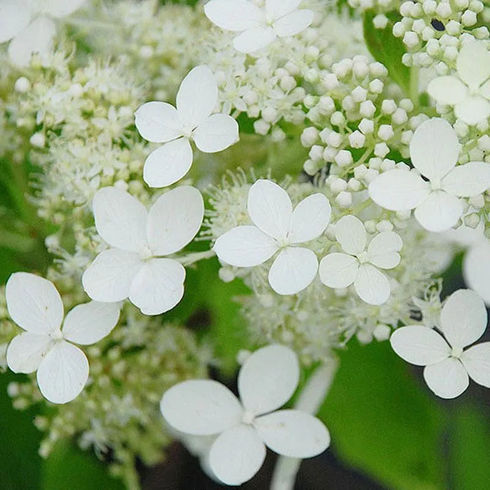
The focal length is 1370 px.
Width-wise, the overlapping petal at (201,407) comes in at 0.4 inches.
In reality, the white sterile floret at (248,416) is 1.2 inches wide.
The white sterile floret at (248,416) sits 10.7 inches from the camera.
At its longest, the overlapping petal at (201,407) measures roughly 0.6 inches.
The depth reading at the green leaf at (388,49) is 10.4 inches.
